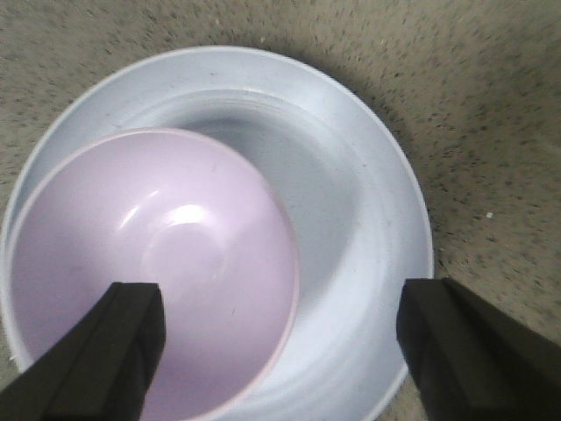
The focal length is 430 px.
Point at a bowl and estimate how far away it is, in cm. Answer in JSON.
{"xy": [164, 206], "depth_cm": 24.6}
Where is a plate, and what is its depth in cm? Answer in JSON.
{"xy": [342, 175], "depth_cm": 24.4}
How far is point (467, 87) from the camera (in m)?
0.254
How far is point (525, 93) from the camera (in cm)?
25.1
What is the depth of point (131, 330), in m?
0.088
